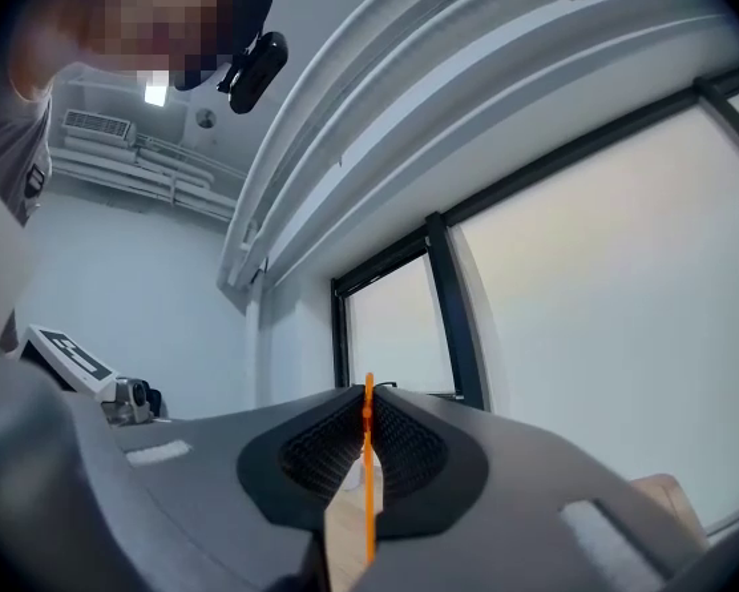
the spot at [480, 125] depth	52.5 centimeters
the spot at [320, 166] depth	82.0 centimeters
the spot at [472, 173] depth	69.1 centimeters
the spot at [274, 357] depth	164.6 centimeters
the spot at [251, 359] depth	149.6 centimeters
